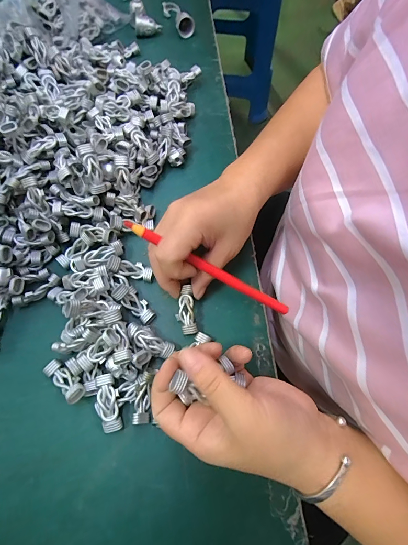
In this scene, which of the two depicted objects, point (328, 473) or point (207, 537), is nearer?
point (328, 473)

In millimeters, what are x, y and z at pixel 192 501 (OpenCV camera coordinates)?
(-9, 182, 235)

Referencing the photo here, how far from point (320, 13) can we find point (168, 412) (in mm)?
2058

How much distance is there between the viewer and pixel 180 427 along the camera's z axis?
0.20 m

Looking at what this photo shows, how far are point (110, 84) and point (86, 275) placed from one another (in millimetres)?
226

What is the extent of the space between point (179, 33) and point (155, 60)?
56mm

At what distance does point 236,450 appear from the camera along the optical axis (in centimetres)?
17.8

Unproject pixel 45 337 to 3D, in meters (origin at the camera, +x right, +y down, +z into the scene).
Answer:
(-0.148, 0.061, 0.275)

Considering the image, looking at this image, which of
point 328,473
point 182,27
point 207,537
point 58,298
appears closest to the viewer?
point 328,473

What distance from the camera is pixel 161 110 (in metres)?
0.35

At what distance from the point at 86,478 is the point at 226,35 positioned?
153.3cm

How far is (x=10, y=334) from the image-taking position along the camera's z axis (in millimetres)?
273

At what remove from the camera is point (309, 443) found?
0.18 m

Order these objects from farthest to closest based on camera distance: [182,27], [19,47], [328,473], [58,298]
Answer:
[182,27] > [19,47] > [58,298] > [328,473]

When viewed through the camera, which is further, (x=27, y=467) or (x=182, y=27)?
(x=182, y=27)

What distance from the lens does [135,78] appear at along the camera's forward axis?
34.4cm

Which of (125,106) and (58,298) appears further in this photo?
(125,106)

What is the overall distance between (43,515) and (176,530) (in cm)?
10.3

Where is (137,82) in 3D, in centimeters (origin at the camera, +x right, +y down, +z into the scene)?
(-7.7, -22.1, 34.3)

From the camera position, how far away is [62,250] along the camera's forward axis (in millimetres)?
301

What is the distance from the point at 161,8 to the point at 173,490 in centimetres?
59.3

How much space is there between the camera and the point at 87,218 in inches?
11.75

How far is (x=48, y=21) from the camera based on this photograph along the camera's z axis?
374 mm
